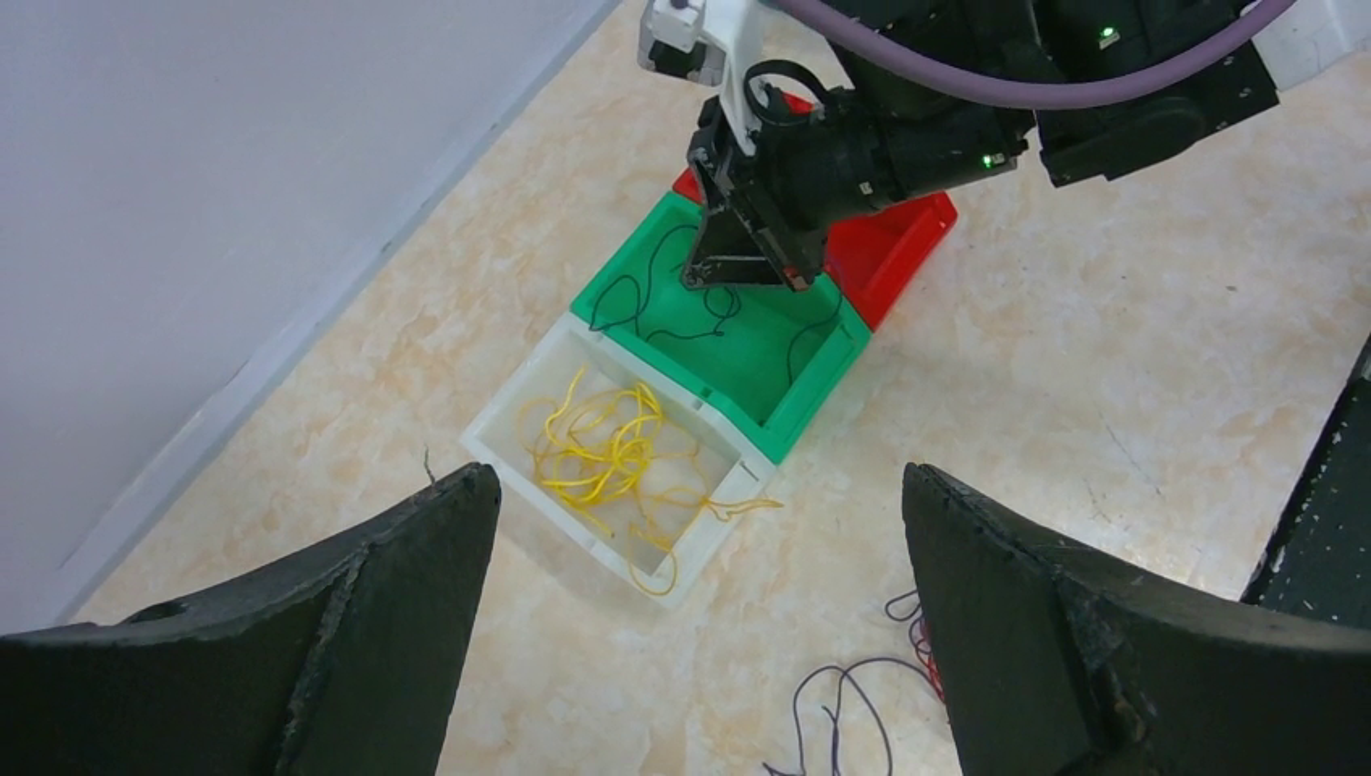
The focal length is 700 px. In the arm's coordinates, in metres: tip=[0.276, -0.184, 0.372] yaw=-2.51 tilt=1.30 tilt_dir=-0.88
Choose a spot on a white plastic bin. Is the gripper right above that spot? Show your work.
White plastic bin: pixel (734, 468)
Spot straight below the gripper: (812, 631)
Offset right in the picture ~ -0.042 m
Offset up in the picture ~ 0.102 m
Picture right, in the arm's axes = (cos(yaw), sin(yaw)) = (cos(-2.51), sin(-2.51)) = (-0.807, -0.590)
Picture up, in the arm's axes = (-sin(yaw), cos(yaw)) = (0.590, -0.807)
Move = offset right * picture right + offset up * picture up = -0.042 * (-0.807, -0.590) + 0.102 * (0.590, -0.807) = (0.094, -0.058) m
Goal = tip + move = (0.276, -0.184) + (0.094, -0.058) = (0.370, -0.242) m
Distance to move = sqrt(0.094**2 + (-0.058)**2) = 0.110 m
Lined up (within 0.02 m)? 0.110 >= 0.02, so no
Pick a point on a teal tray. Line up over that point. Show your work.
Teal tray: pixel (726, 364)
Spot straight below the gripper: (812, 631)
Offset right in the picture ~ -0.054 m
Offset up in the picture ~ 0.199 m
Picture right, in the arm's axes = (cos(yaw), sin(yaw)) = (cos(-2.51), sin(-2.51)) = (-0.807, -0.590)
Picture up, in the arm's axes = (-sin(yaw), cos(yaw)) = (0.590, -0.807)
Move = offset right * picture right + offset up * picture up = -0.054 * (-0.807, -0.590) + 0.199 * (0.590, -0.807) = (0.161, -0.129) m
Goal = tip + move = (0.276, -0.184) + (0.161, -0.129) = (0.437, -0.313) m
Distance to move = sqrt(0.161**2 + (-0.129)**2) = 0.206 m
Lined up to begin with (within 0.02 m)? 0.206 >= 0.02, so no
